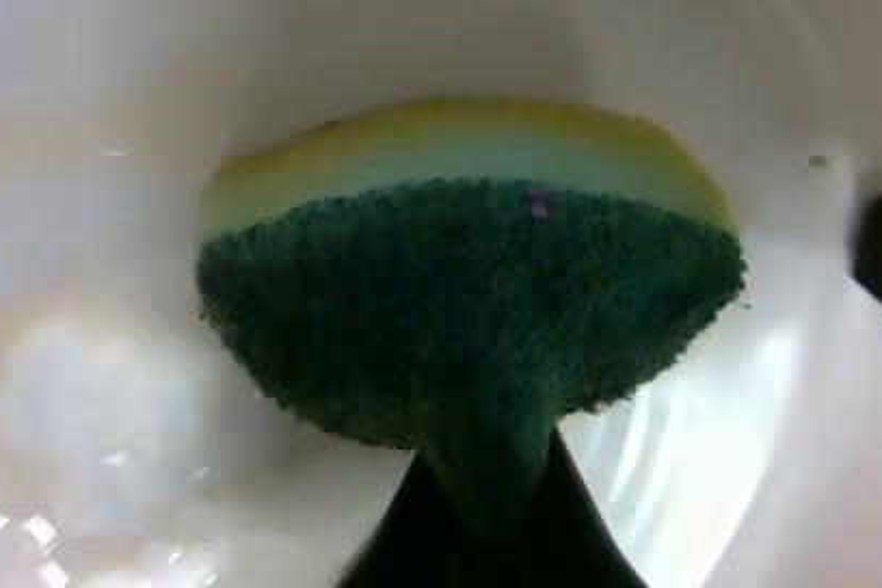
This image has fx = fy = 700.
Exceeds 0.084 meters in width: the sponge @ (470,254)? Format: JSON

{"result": false}

